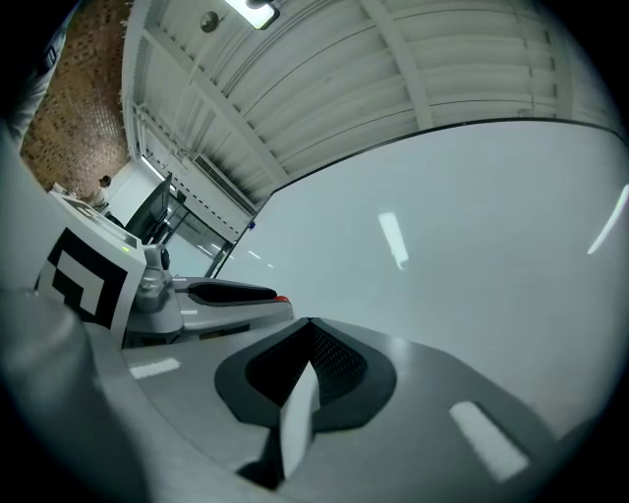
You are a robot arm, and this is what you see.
> Find how much deeper the spot at pixel (233, 215) is than the spot at pixel (371, 300) in this image. Use feet.
8.7 feet.
> Find how much deeper the spot at pixel (281, 183) is than the spot at pixel (255, 313) in this image. Use feet.
5.7 feet.
> Find how much deeper the spot at pixel (193, 217) is than the spot at pixel (416, 222) in this image. Use feet.
10.1 feet.
> How far does the spot at pixel (181, 251) lie from the point of view of this shot (feet)?
10.0 feet.
> how far the spot at pixel (371, 300) from the spot at pixel (416, 222)
Use feet.
0.3 feet.
> Give an estimate of the distance between the spot at pixel (255, 313) and the spot at pixel (281, 183). Use feet.
6.5 feet.
> Measure the spot at pixel (233, 215) to the spot at pixel (193, 217), straight line. Use feet.
5.0 feet.
